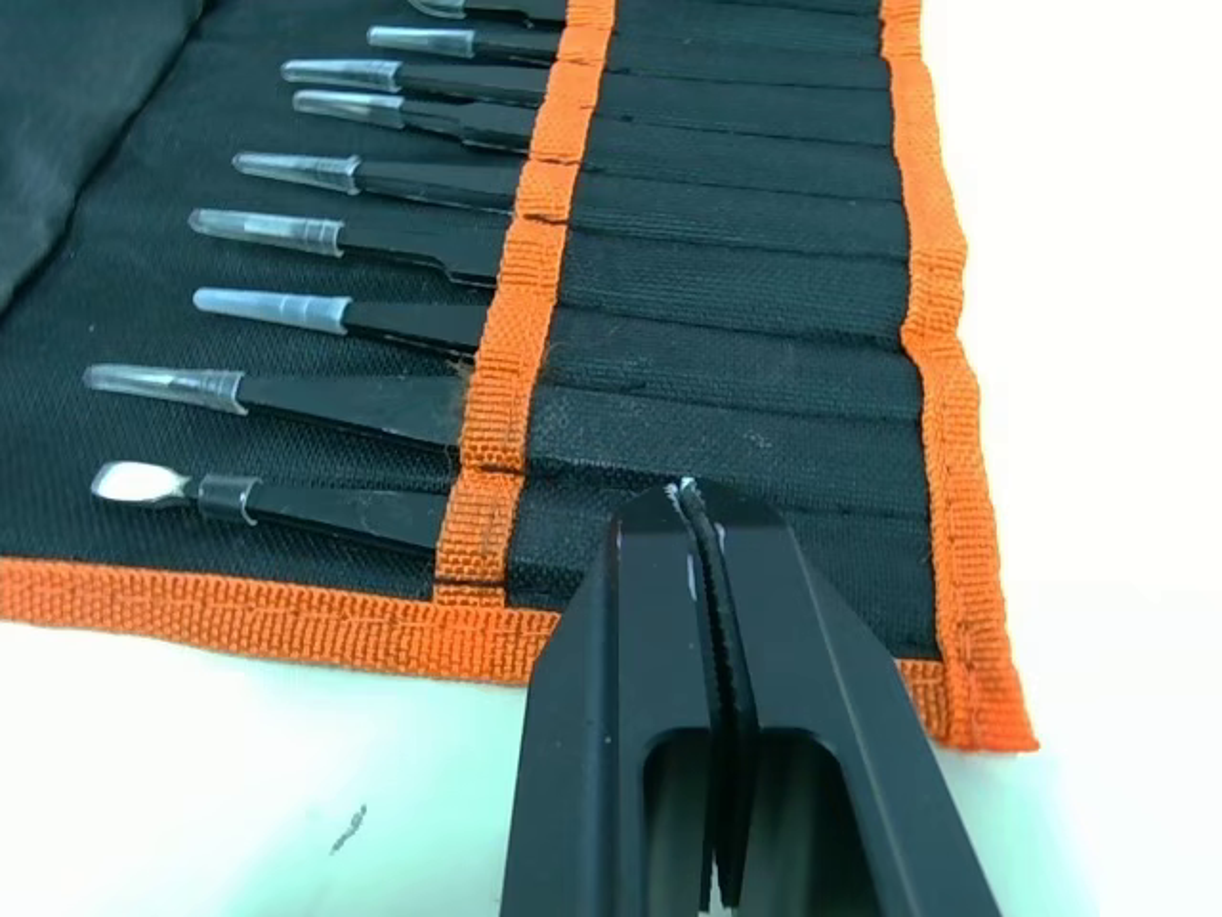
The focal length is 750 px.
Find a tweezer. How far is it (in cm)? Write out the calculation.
Pixel: (464, 81)
Edges: (281, 73), (544, 86)
Apparent size = √((544 - 281)² + (86 - 73)²) = 263 px
Real size ≈ 5.4 cm
Depth = focal length · real size / apparent size = 750 · 5.4 / 263 = 15.4 cm
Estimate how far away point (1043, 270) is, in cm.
12.8
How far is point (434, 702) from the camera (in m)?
0.094
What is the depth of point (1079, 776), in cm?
9.2
